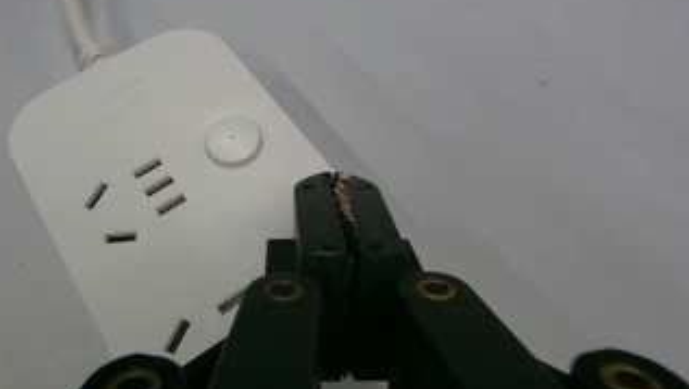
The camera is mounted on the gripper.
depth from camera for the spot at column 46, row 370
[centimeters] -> 12.0 centimeters
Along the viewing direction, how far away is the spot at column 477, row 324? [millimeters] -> 65 millimeters
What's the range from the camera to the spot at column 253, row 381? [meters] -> 0.053 meters
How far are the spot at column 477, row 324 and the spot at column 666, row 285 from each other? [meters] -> 0.109 meters
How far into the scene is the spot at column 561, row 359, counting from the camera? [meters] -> 0.133 meters
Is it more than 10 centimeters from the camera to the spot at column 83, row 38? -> yes
